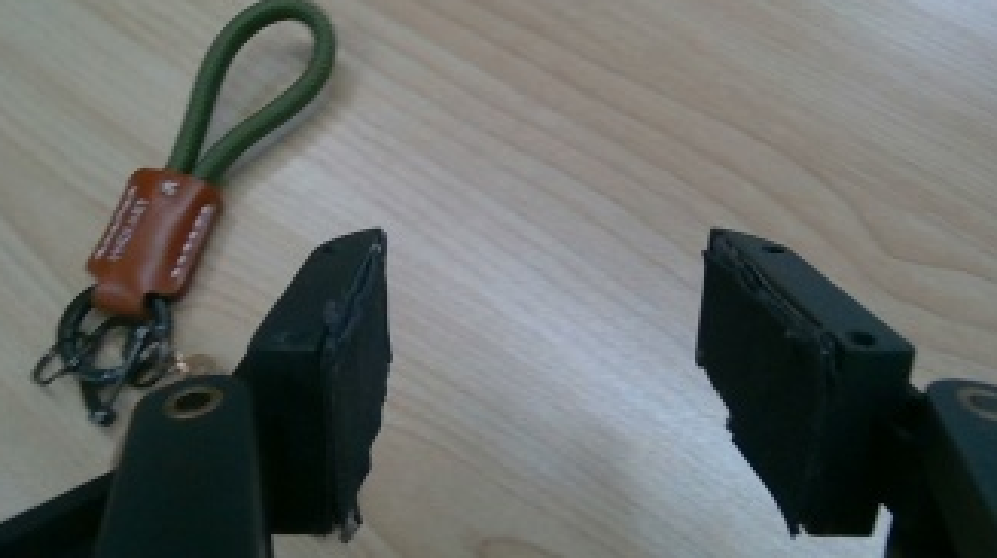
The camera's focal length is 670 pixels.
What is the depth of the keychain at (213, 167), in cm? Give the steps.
Real size ≈ 12.6 cm
Edges: (88, 415), (298, 1)
Apparent size = √((298 − 88)² + (415 − 1)²) = 464 px
Distance = focal length × real size / apparent size = 670 × 12.6 / 464 = 18.2 cm
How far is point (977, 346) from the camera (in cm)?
16.3
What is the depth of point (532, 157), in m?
0.191
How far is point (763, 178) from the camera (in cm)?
18.5
